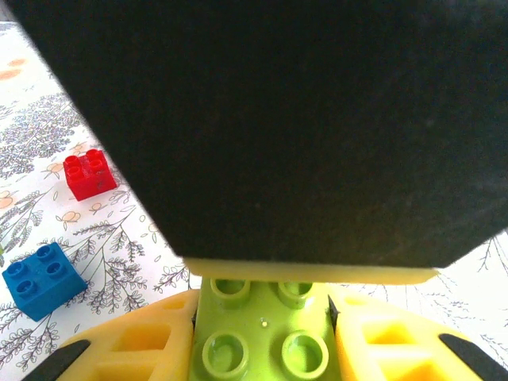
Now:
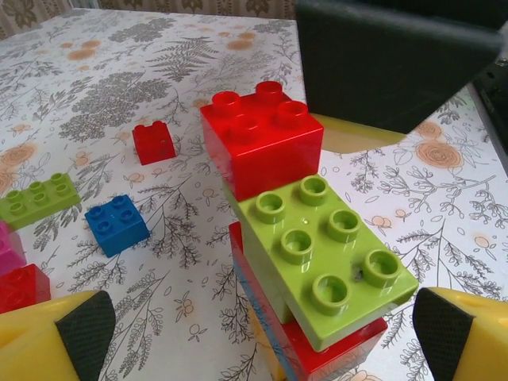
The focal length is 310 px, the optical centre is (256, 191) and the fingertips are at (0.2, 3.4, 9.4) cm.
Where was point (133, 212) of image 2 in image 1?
[63, 263]
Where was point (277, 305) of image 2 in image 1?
out of view
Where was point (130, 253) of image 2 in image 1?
[64, 312]
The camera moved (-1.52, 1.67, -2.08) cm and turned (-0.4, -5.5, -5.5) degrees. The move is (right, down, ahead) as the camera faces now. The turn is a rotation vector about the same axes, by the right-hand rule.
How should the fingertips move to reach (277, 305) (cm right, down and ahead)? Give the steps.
Match in image 1: out of view, so can't triangulate
Estimated depth ≈ 9.9 cm
Right of the camera = (x - centre x) × depth / focal length = (277 - 256) × 9.9 / 310 = 0.7 cm
Down from the camera = (y - centre y) × depth / focal length = (305 - 191) × 9.9 / 310 = 3.6 cm
Offset = (right, down, depth) - fingertips = (0.7, 3.6, 9.9) - (0.2, 3.4, 9.4) = (0.5, 0.2, 0.5) cm
If I closed now, would that point be between the fingertips? yes
